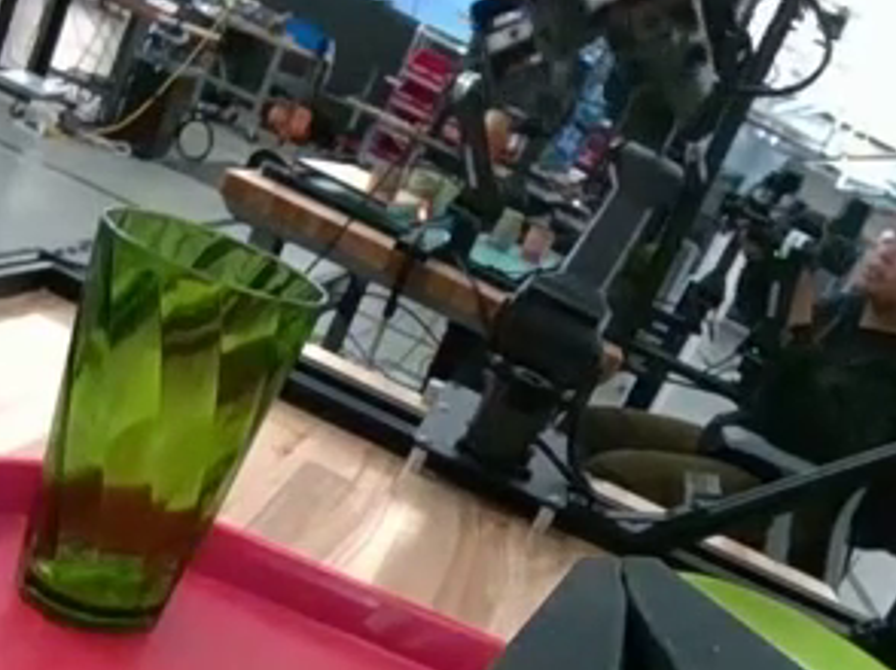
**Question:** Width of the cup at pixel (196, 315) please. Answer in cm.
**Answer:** It's about 7.3 centimeters across.

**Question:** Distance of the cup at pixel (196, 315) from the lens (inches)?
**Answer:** The camera is 14.3 inches from the cup at pixel (196, 315).

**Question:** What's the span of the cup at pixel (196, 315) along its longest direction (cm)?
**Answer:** Roughly 16.9 centimeters at its longest.

